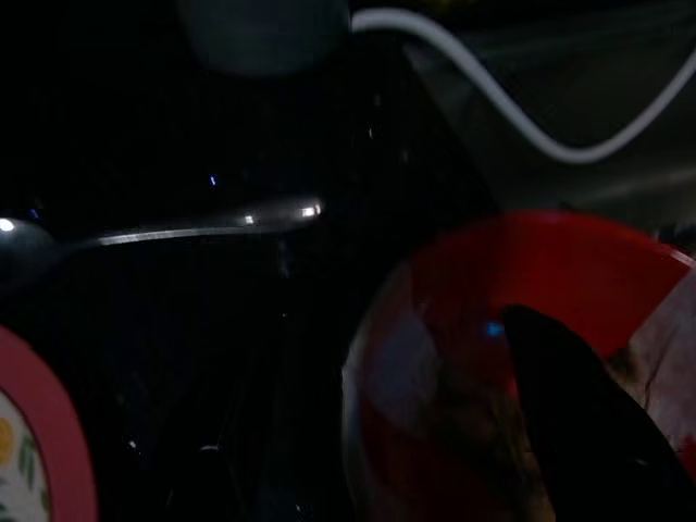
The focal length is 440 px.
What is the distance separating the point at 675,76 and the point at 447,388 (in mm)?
398

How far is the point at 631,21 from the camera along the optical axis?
35.5cm

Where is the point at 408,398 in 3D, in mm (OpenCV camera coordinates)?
(22, 55, 169)

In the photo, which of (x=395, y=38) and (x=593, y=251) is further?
(x=395, y=38)

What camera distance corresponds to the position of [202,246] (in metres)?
0.212

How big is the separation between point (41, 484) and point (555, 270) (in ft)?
0.631

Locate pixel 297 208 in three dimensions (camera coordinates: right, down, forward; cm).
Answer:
(-2.8, -2.5, 22.6)

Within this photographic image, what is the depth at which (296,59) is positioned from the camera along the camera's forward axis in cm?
26.6

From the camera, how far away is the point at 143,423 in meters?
0.168

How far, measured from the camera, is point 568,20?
1.125 ft

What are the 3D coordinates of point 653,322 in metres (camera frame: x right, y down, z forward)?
(0.105, 0.023, 0.152)

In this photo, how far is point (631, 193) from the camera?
475mm

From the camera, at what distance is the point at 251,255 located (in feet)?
0.690

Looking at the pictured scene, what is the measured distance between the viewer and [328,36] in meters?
0.269

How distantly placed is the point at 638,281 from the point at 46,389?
0.212 metres

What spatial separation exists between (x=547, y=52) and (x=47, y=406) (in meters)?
0.395

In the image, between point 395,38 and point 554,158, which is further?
point 554,158

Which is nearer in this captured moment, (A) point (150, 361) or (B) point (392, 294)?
(B) point (392, 294)

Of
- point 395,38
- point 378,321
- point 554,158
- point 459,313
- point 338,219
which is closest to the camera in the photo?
point 378,321

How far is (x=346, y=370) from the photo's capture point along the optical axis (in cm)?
11.8

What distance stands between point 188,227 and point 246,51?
11.5cm

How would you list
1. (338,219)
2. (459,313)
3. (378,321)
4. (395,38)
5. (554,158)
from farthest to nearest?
(554,158) → (395,38) → (338,219) → (459,313) → (378,321)

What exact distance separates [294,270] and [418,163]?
0.096 metres
